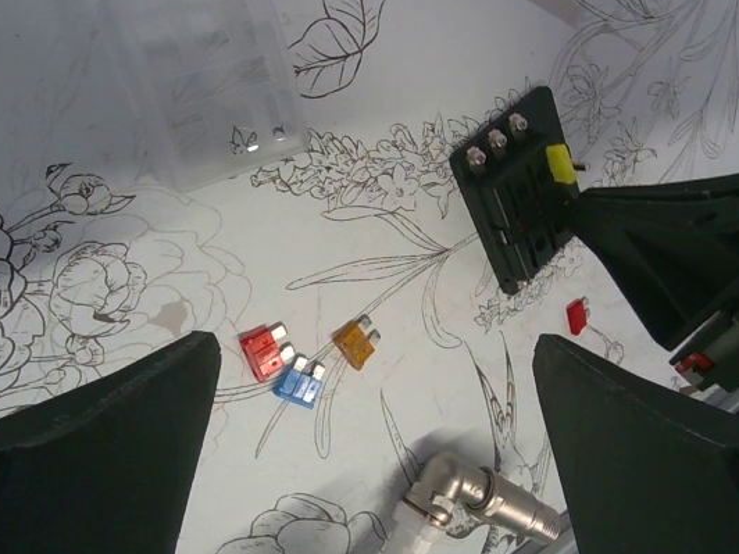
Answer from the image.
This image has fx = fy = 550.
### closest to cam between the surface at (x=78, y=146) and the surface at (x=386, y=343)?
the surface at (x=78, y=146)

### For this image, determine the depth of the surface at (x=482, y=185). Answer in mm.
243 mm

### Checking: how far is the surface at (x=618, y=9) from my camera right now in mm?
291 mm

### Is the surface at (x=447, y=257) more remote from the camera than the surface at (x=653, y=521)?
yep

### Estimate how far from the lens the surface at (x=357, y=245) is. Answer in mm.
232 mm

